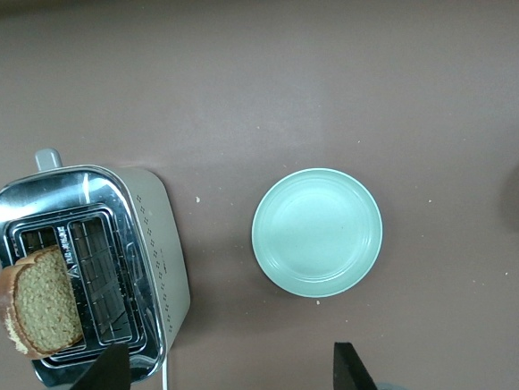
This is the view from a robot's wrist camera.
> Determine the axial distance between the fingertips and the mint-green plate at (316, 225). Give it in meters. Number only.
0.381
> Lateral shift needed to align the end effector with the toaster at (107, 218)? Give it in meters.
left 0.143
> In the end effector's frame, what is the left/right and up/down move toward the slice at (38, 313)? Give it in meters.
left 0.206 / down 0.048
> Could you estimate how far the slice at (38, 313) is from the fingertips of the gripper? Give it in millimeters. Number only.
275
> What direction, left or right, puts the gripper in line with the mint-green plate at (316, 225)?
right
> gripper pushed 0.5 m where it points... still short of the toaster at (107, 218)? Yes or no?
no
